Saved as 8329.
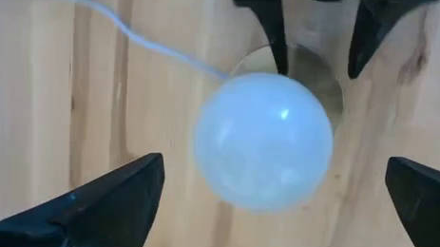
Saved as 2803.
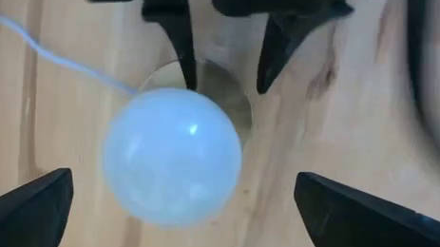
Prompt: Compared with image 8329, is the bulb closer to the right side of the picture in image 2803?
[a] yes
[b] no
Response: [b]

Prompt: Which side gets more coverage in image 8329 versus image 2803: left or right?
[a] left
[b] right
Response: [a]

